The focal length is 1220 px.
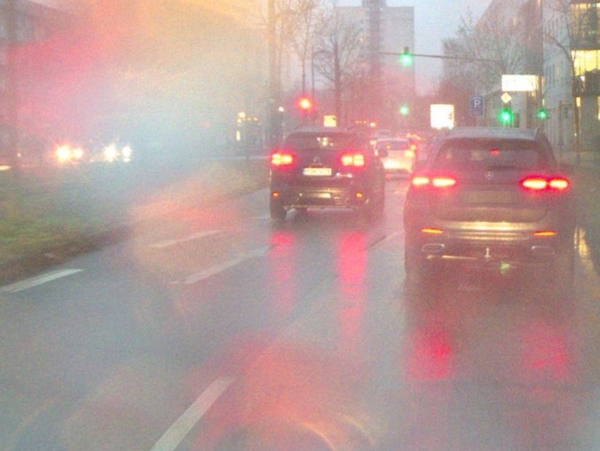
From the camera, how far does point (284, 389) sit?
298 inches

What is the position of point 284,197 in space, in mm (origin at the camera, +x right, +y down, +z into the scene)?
(-266, -475, 21297)

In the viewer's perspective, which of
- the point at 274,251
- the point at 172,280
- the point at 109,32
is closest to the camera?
the point at 172,280

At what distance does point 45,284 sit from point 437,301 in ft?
13.1

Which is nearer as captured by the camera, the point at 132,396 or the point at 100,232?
the point at 132,396

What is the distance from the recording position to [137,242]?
60.9 ft

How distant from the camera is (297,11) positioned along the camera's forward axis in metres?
56.6

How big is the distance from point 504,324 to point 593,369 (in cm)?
98

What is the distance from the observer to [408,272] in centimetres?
1224

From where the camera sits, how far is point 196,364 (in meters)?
8.37

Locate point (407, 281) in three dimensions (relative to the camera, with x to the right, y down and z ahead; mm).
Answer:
(1087, 538, 12264)

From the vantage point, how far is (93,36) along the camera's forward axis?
7085cm

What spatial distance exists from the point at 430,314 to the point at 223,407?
5527mm

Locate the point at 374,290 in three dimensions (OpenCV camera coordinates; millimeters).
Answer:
(749, 622, 12259)

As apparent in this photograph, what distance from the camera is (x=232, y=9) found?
44.1 metres

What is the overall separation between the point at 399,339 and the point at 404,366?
0.27 meters

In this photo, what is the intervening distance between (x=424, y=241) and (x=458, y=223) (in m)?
0.39

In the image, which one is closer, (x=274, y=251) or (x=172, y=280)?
(x=172, y=280)

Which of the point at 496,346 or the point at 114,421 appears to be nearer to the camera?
the point at 114,421

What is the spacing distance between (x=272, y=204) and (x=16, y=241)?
20.5 feet

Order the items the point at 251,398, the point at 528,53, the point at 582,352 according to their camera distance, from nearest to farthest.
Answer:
the point at 251,398, the point at 582,352, the point at 528,53

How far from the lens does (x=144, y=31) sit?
24512 mm

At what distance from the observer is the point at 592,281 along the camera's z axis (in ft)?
39.5
